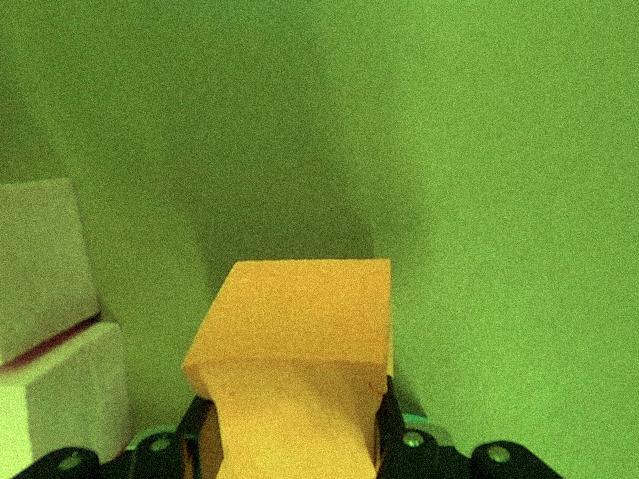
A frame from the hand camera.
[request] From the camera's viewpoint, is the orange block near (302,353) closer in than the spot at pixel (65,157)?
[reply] Yes.
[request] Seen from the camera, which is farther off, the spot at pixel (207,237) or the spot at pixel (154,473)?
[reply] The spot at pixel (207,237).
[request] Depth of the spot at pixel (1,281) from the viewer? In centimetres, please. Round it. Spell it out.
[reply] Seventeen centimetres.
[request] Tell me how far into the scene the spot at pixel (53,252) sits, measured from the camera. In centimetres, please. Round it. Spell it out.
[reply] Twenty centimetres.
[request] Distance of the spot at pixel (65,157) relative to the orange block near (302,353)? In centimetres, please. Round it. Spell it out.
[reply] Sixteen centimetres.
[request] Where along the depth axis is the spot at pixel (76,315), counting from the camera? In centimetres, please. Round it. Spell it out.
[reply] Twenty-one centimetres.
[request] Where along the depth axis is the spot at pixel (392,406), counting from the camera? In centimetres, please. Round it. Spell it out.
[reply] Fourteen centimetres.
